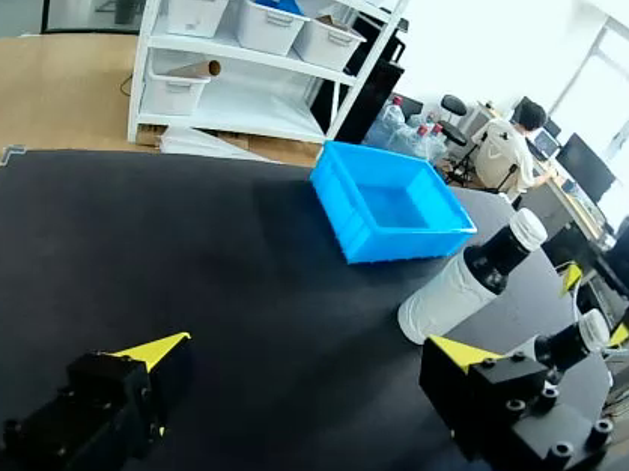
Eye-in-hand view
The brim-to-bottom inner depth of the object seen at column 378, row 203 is 67mm.
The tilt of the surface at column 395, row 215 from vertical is 89°.
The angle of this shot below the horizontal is 42°.
